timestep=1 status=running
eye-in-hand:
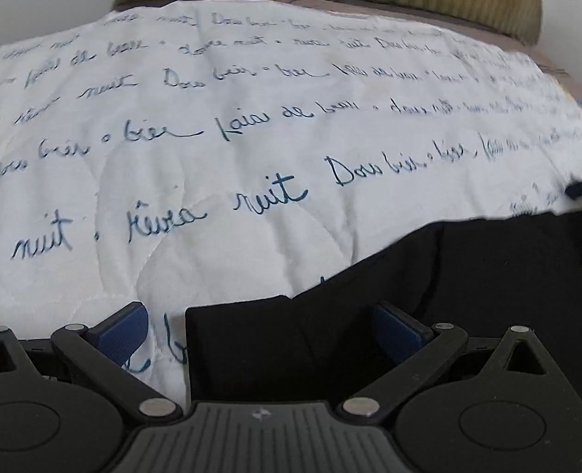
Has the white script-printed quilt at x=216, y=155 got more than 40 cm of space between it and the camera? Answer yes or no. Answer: No
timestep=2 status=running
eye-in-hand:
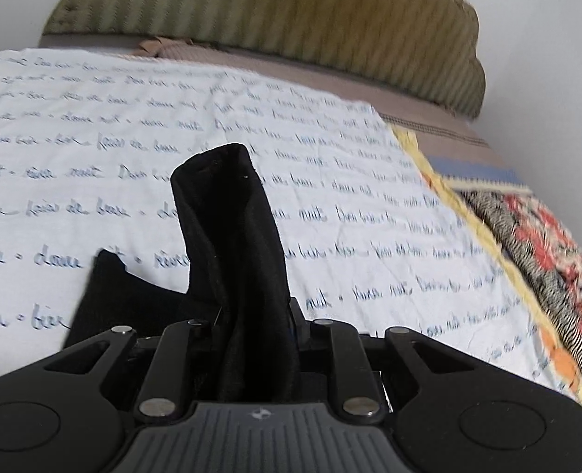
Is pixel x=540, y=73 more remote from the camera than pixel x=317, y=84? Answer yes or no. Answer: Yes
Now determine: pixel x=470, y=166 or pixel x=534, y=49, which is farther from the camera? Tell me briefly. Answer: Pixel x=534, y=49 is further away.
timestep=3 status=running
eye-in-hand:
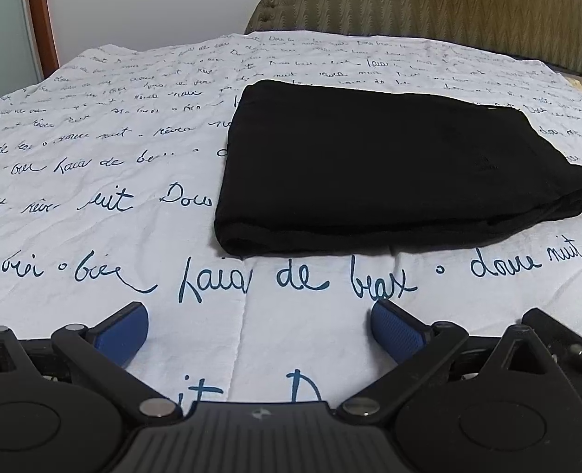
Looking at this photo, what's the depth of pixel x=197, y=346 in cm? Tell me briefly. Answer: Close to 13.1 cm.
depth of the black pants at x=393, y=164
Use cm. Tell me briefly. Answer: Approximately 19.4 cm.
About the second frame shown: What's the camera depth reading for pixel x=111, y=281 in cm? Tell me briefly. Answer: Roughly 27.2 cm from the viewpoint.
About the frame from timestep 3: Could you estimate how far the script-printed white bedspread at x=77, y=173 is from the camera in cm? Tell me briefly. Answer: I'd say 24.2 cm.
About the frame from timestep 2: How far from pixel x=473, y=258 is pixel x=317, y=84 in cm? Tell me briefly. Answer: ~77.6 cm
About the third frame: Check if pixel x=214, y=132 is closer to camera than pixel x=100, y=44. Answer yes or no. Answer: Yes
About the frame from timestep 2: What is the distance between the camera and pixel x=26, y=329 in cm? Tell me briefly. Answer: It's roughly 21.8 cm from the lens.
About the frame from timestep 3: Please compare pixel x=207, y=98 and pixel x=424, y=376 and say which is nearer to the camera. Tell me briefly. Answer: Pixel x=424, y=376 is closest.
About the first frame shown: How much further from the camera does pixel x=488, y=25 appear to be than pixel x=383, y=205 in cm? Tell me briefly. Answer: My estimate is 93.8 cm.
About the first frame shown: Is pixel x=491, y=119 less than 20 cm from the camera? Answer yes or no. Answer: No
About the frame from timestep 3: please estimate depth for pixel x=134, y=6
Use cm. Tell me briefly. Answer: The camera is 93.5 cm from pixel x=134, y=6.
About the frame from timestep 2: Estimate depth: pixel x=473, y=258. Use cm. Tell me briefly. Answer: Maybe 57.8 cm.
